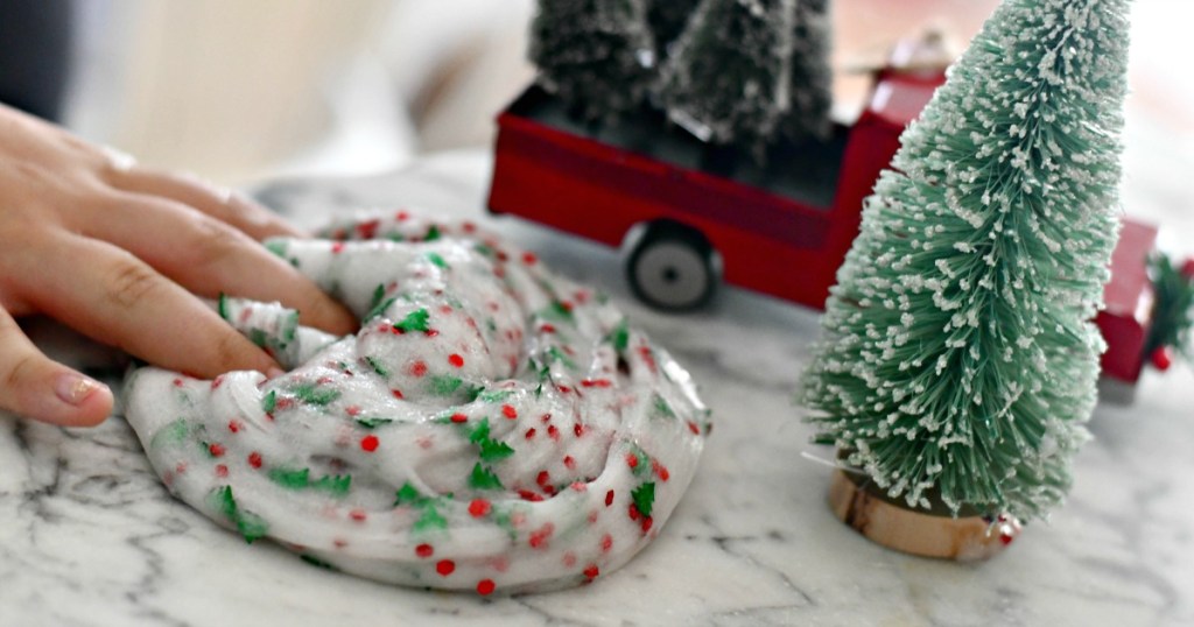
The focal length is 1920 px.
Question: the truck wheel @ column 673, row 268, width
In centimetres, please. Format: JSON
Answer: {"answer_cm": 2.9}

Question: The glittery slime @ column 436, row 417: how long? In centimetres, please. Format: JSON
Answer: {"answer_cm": 14.3}

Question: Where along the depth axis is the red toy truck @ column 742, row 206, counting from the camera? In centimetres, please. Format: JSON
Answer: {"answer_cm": 59.1}

